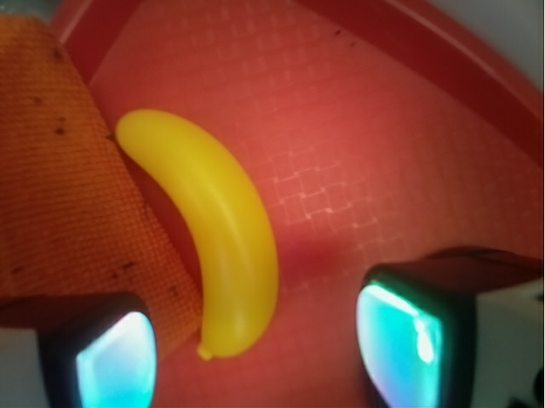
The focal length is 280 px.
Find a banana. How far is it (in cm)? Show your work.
Location: (209, 234)
Opposite edges: (167, 112), (255, 343)
Size in pixels = sqrt((255 - 167)^2 + (343 - 112)^2) = 247 px
Actual size ≈ 8.0 cm
Distance = focal length * actual size / size in pixels = 280 * 8.0 / 247 = 9.1 cm
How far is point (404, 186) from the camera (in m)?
0.11
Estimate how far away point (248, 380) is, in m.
0.10
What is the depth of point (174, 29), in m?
0.10
